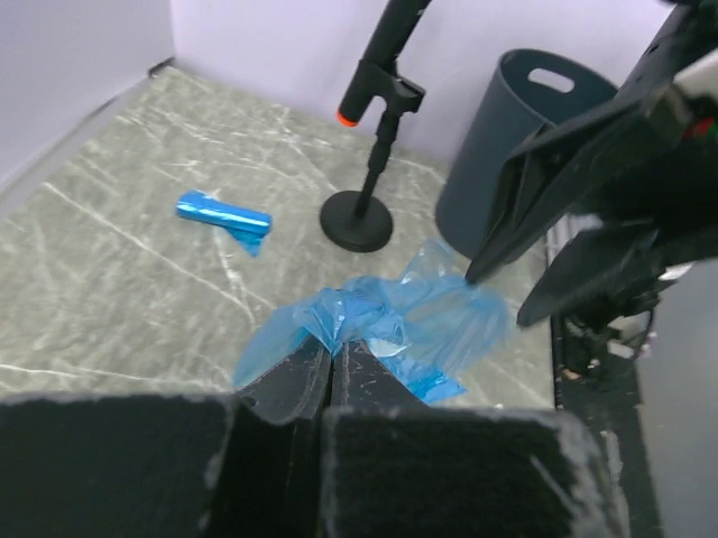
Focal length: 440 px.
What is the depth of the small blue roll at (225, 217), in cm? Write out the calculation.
Real size: about 11.7 cm
Edges: (182, 196), (264, 236)
Size in the image = sqrt((264 - 182)^2 + (236 - 196)^2) = 91 px
Distance from the camera = focal length * real size / size in the image = 440 * 11.7 / 91 = 56.6 cm
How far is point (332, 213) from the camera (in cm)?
62.8
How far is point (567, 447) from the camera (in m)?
0.032
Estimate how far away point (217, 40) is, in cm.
74.9
